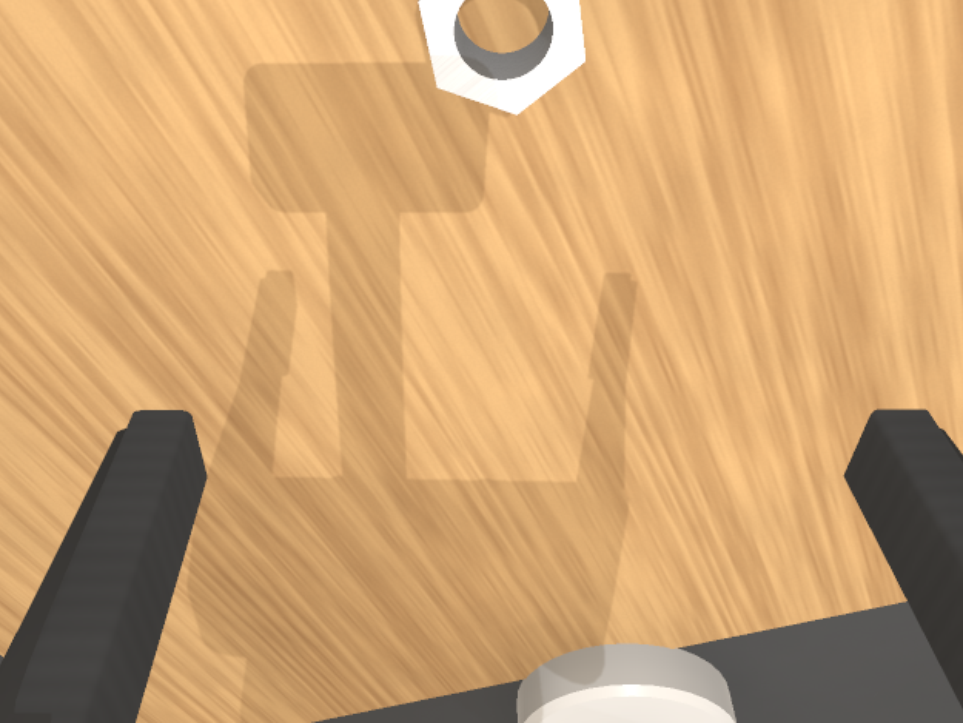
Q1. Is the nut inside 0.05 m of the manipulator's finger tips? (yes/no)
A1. No

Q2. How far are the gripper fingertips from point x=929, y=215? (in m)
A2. About 0.168 m

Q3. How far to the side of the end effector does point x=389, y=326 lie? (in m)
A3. Left 0.025 m

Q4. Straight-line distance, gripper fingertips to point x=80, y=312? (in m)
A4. About 0.191 m

